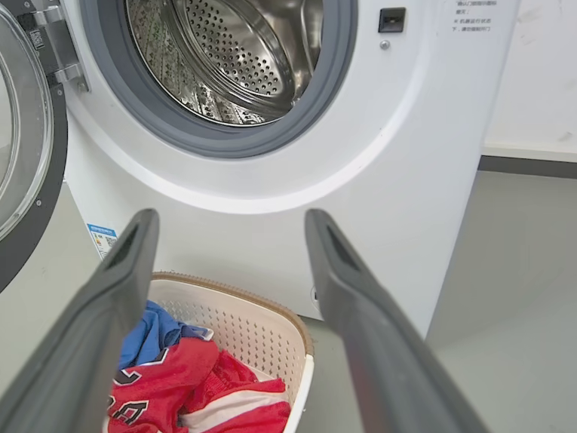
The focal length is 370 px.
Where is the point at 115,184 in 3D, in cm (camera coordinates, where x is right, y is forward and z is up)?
(-28.3, 57.5, 5.3)

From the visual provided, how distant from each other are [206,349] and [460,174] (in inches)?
15.39

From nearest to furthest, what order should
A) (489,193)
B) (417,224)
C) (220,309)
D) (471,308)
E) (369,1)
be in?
(369,1) < (417,224) < (220,309) < (471,308) < (489,193)

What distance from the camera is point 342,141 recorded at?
450mm

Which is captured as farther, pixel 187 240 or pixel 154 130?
pixel 187 240

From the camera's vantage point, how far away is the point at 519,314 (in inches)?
27.24

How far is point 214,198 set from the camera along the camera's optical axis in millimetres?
551

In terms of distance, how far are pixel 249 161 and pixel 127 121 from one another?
0.637 ft

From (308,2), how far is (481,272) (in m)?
0.602

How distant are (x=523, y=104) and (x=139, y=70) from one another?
0.852 metres

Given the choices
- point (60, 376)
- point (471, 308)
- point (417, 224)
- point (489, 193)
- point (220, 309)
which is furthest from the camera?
point (489, 193)

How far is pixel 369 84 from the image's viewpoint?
40.4 cm

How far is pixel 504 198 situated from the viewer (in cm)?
95.1

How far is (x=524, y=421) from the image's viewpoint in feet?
1.824

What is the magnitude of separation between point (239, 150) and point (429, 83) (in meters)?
0.235

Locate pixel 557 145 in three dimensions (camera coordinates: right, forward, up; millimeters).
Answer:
(620, 958, 168)

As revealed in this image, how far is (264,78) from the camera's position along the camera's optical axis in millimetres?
808

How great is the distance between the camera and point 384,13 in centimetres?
35.9

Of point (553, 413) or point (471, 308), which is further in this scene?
point (471, 308)

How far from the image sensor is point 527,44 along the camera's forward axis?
0.847 m

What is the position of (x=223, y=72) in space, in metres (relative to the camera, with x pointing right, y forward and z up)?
(-0.146, 0.814, 0.327)

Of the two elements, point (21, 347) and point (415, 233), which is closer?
point (415, 233)

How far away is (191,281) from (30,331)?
383mm
